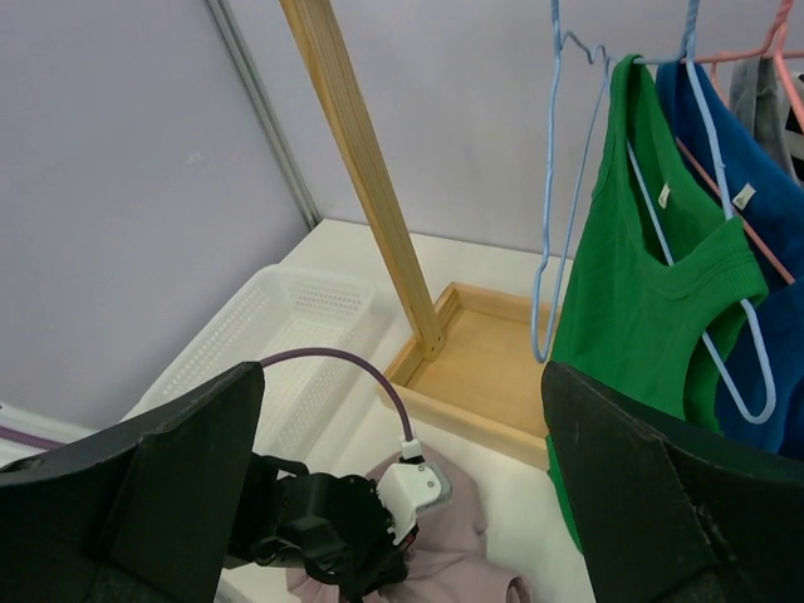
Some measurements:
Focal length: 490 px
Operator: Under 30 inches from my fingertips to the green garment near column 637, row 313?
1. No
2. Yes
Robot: 2
